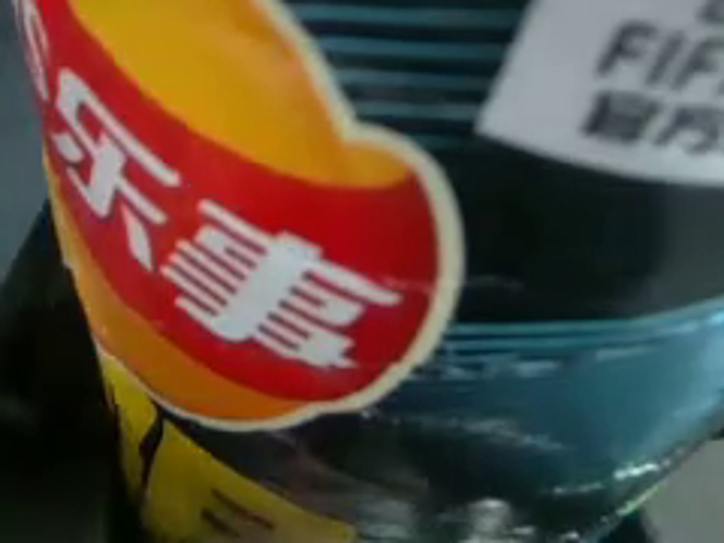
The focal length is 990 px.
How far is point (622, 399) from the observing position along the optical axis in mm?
59

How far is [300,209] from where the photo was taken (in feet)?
0.158

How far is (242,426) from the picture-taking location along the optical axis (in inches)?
2.49

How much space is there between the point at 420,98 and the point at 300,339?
0.059 ft

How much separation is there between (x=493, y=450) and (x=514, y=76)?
0.028 metres

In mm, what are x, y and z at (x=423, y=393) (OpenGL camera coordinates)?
(3, -7, -57)

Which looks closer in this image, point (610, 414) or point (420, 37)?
point (420, 37)

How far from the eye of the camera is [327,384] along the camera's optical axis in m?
0.058

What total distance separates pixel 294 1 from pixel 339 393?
0.084ft

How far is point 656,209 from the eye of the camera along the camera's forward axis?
1.84 inches

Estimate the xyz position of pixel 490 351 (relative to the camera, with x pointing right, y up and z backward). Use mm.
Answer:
(6, -4, -54)

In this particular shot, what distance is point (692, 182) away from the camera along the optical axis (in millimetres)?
45

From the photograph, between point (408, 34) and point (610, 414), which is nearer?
point (408, 34)

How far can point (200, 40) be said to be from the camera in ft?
0.140

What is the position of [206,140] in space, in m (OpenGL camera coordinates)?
(-0.007, 0.006, -0.047)

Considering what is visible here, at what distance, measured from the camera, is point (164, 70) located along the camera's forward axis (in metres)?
0.045

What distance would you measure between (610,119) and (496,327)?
0.046ft

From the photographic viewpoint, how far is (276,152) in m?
0.046
